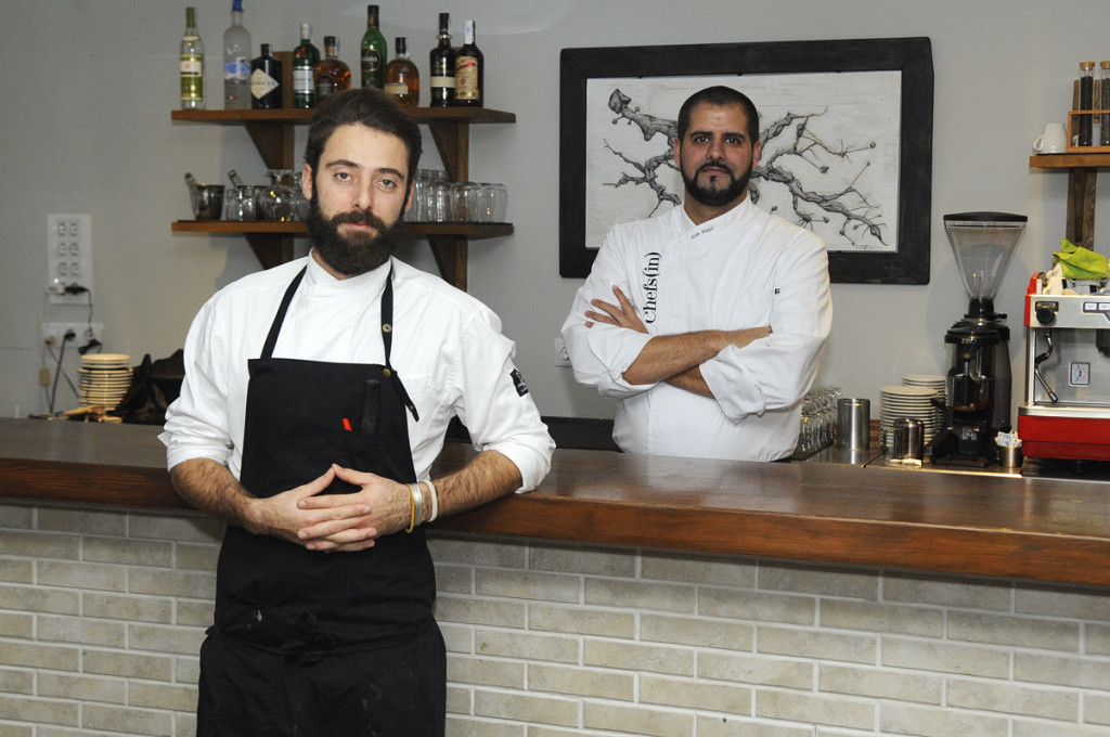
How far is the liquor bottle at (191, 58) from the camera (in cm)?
418.4
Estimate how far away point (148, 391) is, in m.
4.14
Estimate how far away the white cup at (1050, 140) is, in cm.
348.4
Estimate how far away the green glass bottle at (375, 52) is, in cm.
403.1
